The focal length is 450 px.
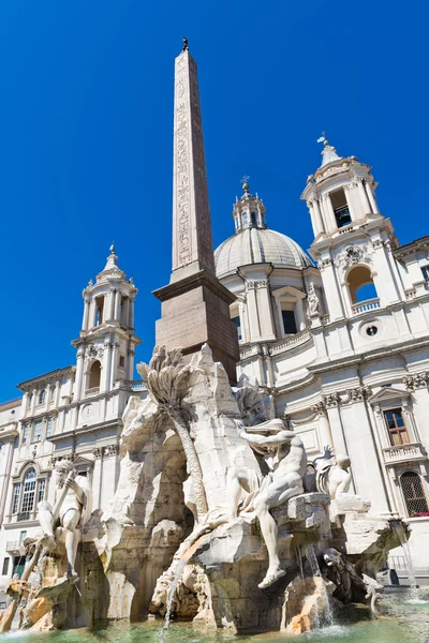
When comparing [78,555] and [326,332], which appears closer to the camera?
[78,555]

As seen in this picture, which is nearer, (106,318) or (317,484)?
(317,484)

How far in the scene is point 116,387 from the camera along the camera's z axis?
32.5 meters

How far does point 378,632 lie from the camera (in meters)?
4.95

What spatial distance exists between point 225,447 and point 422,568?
15538 millimetres

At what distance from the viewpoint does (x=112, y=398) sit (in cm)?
3231

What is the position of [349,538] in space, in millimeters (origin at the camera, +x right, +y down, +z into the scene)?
(2051, 3309, 6898)

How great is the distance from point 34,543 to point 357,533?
5389mm

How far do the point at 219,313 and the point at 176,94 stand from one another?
8809 mm

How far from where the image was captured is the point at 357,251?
26.7 m

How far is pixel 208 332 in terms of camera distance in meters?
9.13

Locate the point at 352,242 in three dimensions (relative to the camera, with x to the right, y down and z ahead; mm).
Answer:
(8242, -4715, 27078)

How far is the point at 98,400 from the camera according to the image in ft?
108

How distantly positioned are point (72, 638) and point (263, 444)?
3.58m

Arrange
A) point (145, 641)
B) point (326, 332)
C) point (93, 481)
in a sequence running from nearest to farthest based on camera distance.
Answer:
1. point (145, 641)
2. point (326, 332)
3. point (93, 481)

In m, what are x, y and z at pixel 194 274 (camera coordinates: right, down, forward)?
(-0.44, -1.04, 10.10)

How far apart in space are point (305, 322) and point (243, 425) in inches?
1096

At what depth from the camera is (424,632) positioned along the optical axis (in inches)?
194

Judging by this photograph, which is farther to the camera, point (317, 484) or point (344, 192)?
point (344, 192)

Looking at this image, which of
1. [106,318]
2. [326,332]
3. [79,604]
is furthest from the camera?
[106,318]

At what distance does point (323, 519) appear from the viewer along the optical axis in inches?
229

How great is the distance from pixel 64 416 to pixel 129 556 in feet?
93.5

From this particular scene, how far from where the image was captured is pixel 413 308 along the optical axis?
2333cm
